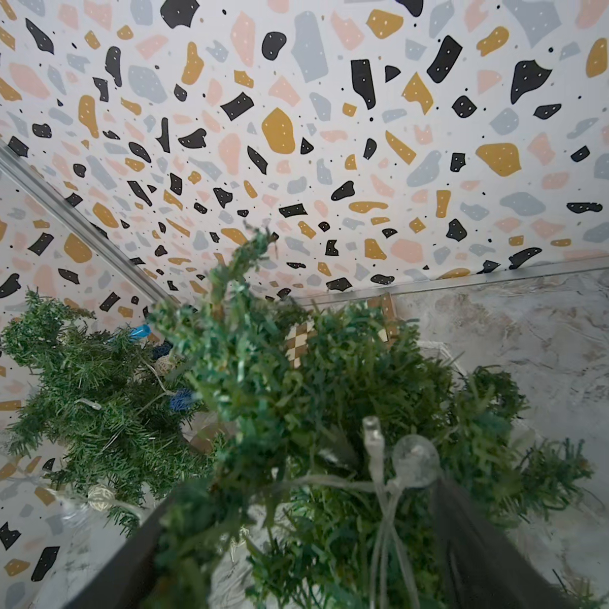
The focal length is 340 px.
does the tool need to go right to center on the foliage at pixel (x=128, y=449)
no
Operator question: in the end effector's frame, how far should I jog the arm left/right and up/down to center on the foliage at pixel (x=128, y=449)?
left 0.24 m, down 0.25 m
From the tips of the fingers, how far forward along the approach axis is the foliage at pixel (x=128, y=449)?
0.24 m
